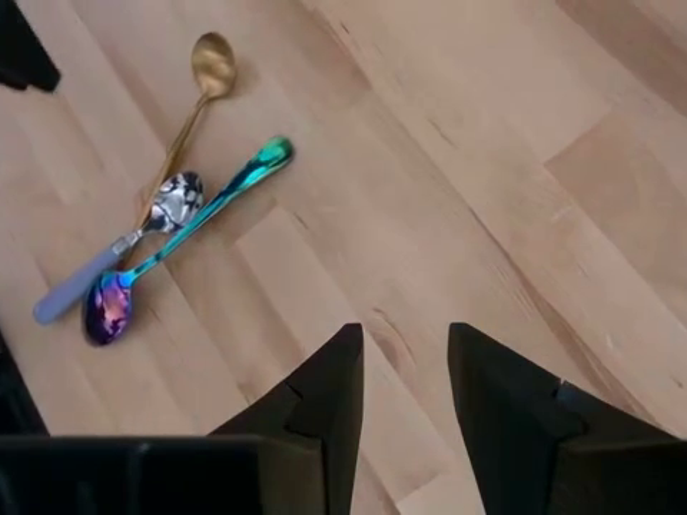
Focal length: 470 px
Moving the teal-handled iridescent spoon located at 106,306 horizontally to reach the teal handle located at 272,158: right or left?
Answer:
right
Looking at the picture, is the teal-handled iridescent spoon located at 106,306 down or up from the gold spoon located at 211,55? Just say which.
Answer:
down
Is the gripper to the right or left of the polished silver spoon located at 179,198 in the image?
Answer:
right
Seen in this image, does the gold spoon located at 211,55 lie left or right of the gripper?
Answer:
left
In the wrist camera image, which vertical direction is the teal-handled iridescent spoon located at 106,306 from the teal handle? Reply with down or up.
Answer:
down
